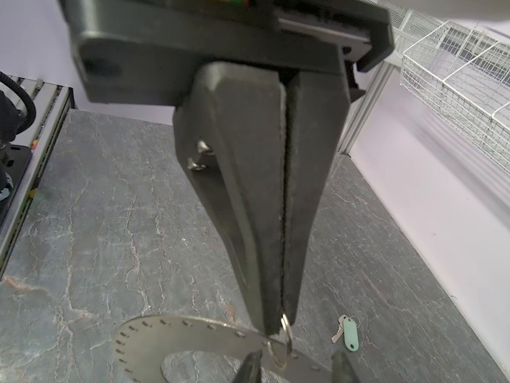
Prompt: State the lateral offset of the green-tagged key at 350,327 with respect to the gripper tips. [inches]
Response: Right by 3.4 inches

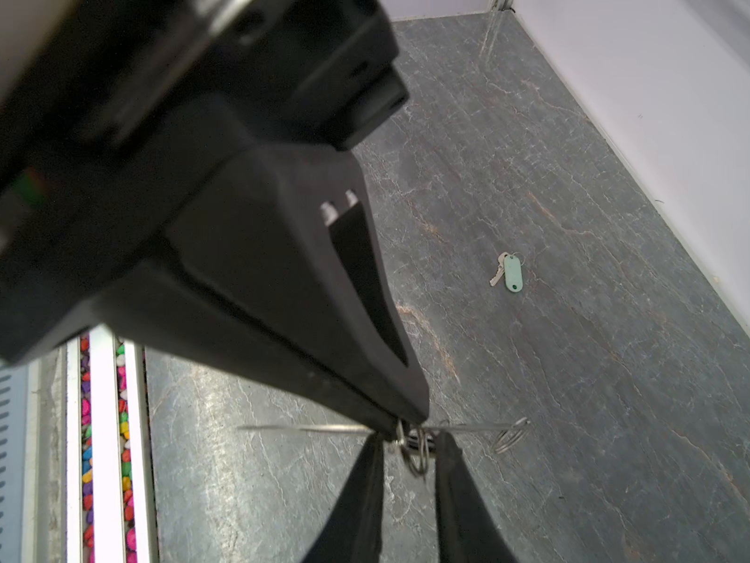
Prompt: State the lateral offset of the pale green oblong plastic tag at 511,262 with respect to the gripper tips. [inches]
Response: Right by 5.4 inches

